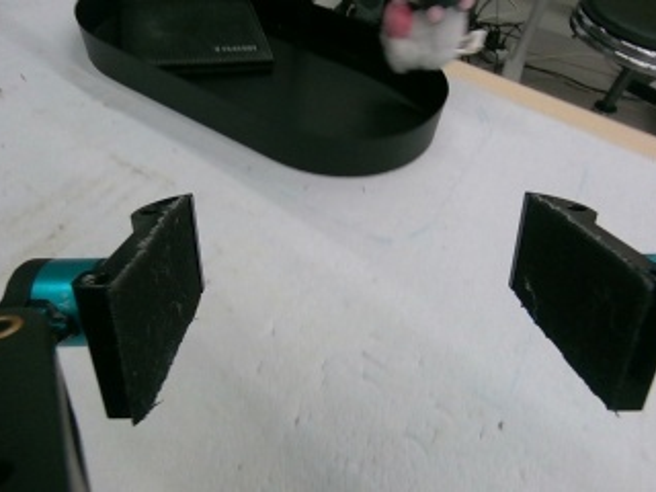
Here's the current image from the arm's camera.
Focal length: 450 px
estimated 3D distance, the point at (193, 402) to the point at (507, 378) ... 5.5 inches
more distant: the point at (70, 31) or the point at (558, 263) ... the point at (70, 31)
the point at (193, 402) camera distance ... 7.2 inches
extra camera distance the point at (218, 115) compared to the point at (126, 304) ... 8.2 inches
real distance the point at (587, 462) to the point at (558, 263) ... 5.3 inches
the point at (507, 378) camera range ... 8.1 inches
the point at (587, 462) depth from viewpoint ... 7.3 inches
